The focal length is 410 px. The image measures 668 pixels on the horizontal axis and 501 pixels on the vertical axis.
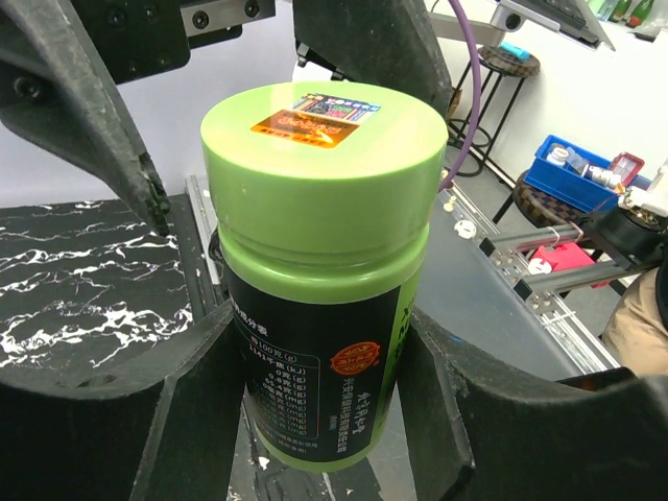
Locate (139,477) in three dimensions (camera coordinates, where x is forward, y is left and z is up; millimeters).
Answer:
(62, 29, -34)

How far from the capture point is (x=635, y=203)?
800 millimetres

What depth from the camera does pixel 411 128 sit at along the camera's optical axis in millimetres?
78

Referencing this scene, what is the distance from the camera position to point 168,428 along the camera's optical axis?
6.9cm

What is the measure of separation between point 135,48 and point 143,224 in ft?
1.88

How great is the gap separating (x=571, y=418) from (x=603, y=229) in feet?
3.17

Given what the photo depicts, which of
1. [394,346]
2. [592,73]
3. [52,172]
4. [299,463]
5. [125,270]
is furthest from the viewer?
[592,73]

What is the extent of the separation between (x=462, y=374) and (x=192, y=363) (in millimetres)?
54

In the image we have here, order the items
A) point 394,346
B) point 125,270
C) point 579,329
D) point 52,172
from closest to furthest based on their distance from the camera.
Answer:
point 394,346, point 125,270, point 52,172, point 579,329

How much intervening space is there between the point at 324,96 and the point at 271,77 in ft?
2.15

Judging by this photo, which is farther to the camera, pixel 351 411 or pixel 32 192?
pixel 32 192

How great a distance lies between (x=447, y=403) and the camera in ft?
0.27

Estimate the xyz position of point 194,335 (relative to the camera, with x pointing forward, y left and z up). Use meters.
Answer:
(0.100, 0.032, -0.020)

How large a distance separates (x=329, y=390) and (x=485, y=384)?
42 mm

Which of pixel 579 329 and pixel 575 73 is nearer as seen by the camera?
pixel 579 329

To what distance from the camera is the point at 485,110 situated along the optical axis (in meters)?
2.59

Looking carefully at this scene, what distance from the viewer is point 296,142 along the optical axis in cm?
7.2

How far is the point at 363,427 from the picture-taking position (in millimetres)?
119

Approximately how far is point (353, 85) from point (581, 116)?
2.51 metres

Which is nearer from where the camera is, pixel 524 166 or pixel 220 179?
pixel 220 179

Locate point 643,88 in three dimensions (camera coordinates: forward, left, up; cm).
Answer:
(186.1, -146.1, 76.3)

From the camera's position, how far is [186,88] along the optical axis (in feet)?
2.09

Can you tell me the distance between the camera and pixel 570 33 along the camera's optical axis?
1.644 ft
